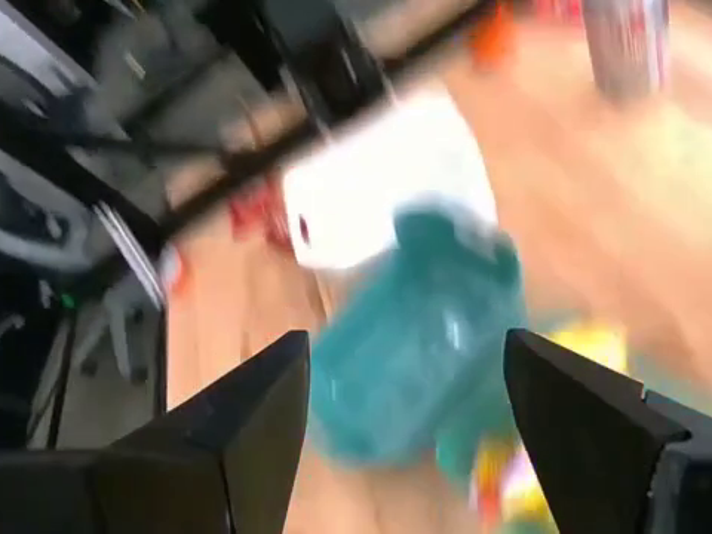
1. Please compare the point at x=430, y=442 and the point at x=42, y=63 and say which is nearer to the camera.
the point at x=430, y=442
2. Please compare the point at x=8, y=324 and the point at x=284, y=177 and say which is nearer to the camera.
the point at x=284, y=177
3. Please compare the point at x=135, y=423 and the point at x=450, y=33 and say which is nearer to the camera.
the point at x=450, y=33
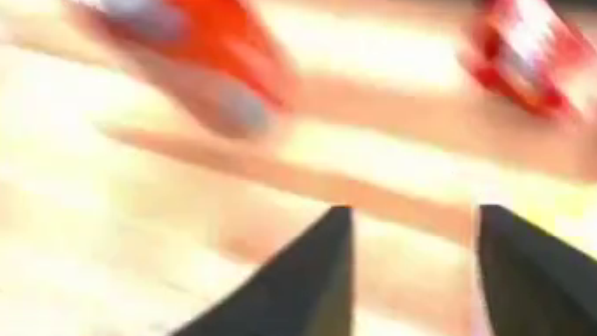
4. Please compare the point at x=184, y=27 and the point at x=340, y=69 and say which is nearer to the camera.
the point at x=184, y=27
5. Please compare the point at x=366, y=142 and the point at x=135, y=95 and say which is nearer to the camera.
the point at x=366, y=142
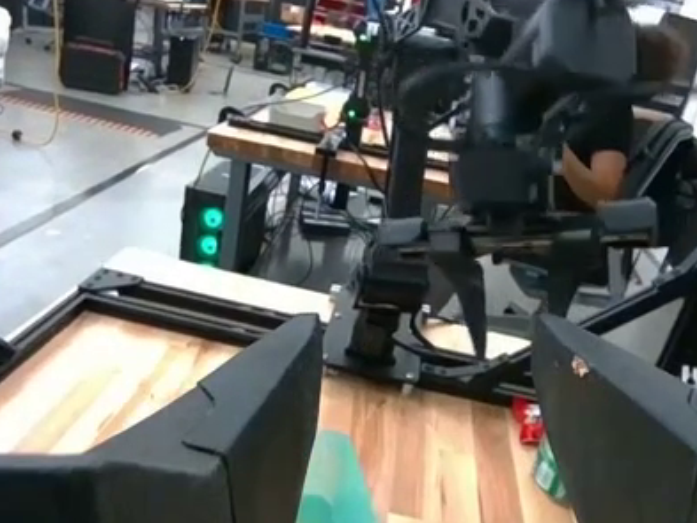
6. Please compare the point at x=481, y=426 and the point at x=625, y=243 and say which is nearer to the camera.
the point at x=625, y=243
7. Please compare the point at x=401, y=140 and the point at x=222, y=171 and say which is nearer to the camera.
the point at x=401, y=140
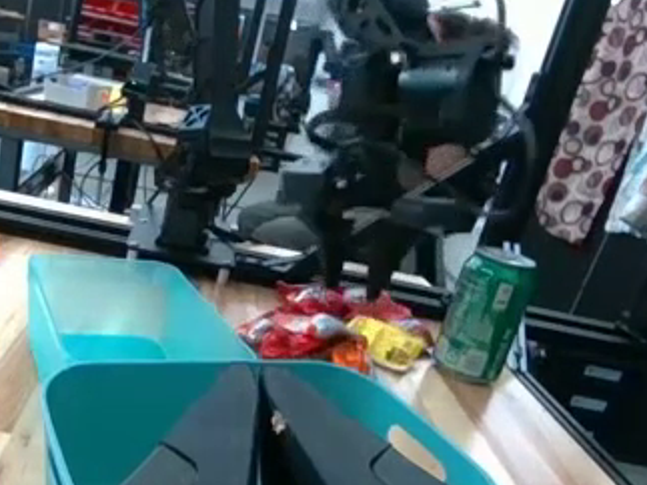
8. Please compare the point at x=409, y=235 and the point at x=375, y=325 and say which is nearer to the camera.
the point at x=409, y=235
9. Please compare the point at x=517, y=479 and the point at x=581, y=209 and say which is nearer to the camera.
the point at x=517, y=479
